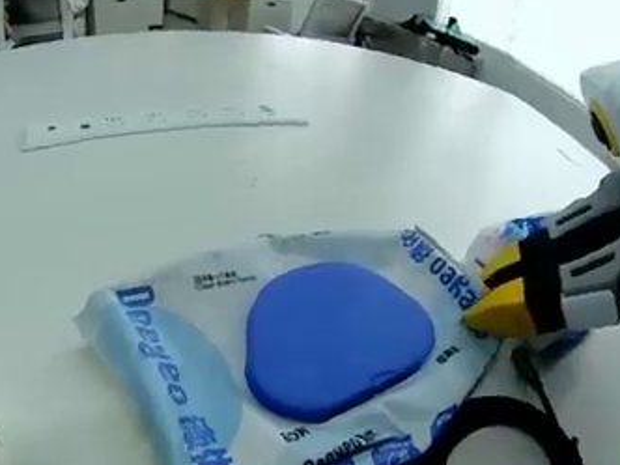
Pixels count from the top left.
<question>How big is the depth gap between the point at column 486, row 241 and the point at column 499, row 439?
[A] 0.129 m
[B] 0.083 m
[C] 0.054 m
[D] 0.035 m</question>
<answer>B</answer>
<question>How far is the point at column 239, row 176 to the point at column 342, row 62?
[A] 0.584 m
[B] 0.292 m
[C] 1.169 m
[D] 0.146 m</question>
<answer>A</answer>
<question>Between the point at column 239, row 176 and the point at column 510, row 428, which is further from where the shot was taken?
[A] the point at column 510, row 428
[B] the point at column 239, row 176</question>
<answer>B</answer>
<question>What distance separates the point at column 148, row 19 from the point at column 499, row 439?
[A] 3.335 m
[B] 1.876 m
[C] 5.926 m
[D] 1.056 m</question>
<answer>A</answer>
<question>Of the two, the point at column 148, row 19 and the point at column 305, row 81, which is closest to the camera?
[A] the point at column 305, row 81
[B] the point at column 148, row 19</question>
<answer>A</answer>
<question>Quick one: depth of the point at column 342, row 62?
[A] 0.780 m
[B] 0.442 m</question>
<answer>A</answer>
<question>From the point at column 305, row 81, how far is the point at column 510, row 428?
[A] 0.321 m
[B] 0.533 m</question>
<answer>B</answer>
